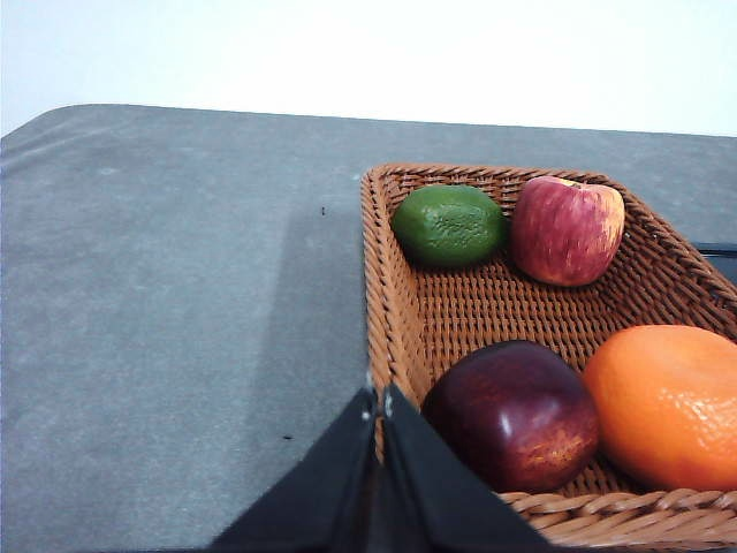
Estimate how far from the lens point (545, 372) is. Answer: 20.4 centimetres
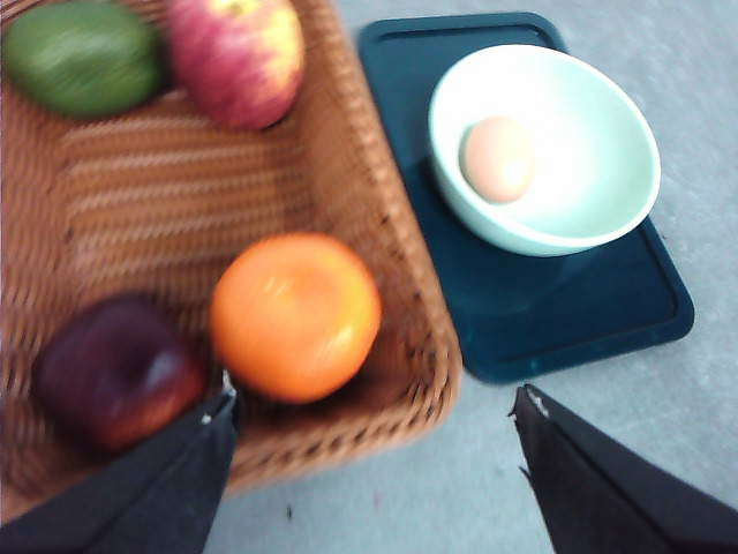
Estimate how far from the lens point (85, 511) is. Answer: 7.6 centimetres
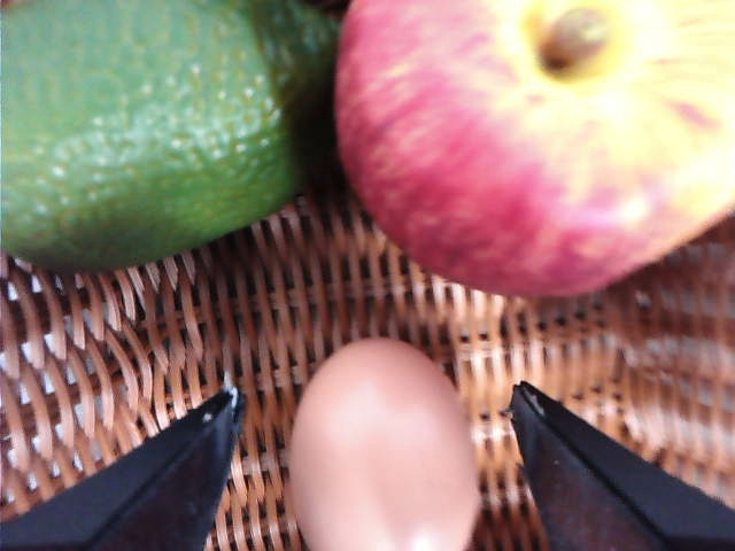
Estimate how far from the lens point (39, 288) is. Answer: 12.5 centimetres
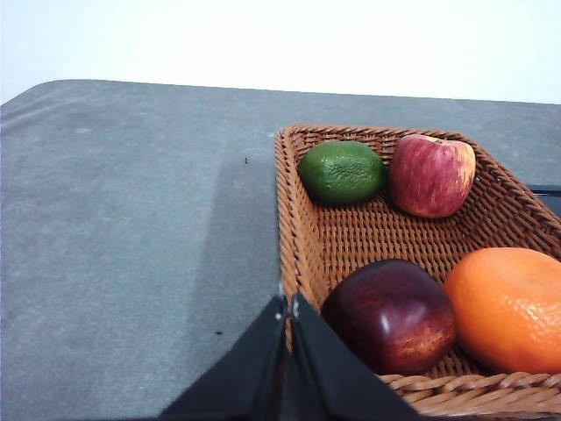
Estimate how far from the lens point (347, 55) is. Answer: 68.9 centimetres
